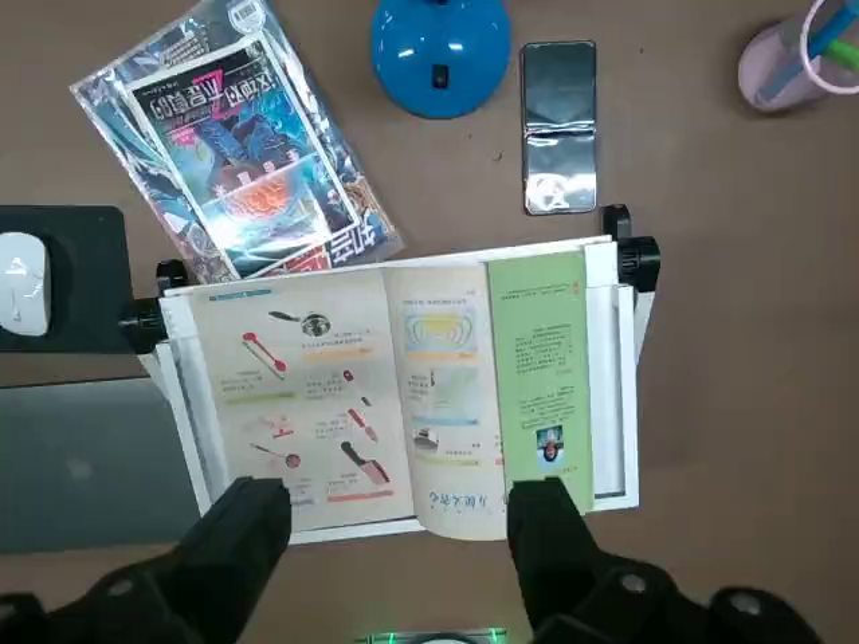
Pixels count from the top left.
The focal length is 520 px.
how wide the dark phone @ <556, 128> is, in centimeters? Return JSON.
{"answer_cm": 7.6}
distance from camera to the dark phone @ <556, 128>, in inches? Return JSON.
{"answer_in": 20.8}
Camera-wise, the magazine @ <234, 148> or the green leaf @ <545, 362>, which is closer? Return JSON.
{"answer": "green leaf"}
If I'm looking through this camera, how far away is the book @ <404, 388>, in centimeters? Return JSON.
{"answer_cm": 45.3}
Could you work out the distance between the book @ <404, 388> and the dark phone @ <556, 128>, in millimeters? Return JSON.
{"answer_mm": 308}
